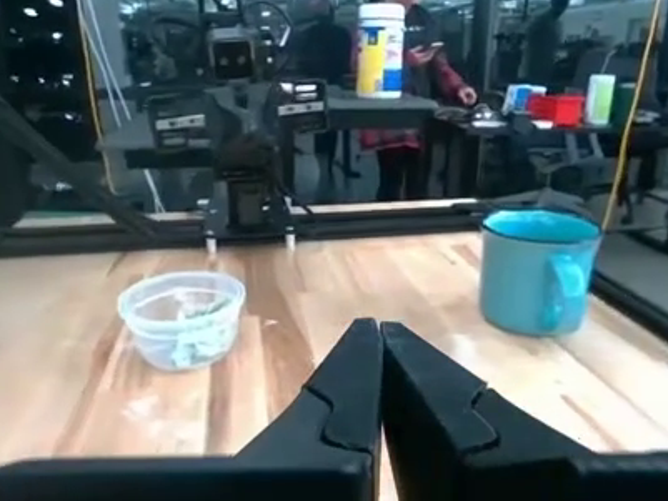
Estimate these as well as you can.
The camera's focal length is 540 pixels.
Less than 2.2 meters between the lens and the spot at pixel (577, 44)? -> no
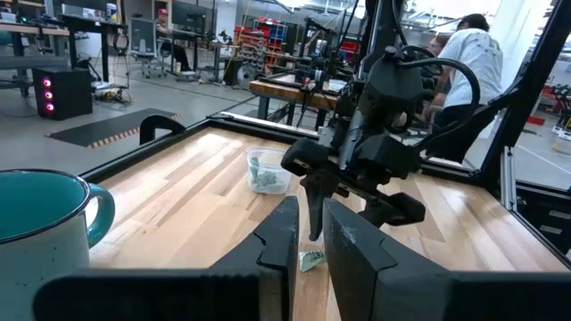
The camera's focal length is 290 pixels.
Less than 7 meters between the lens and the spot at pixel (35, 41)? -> yes
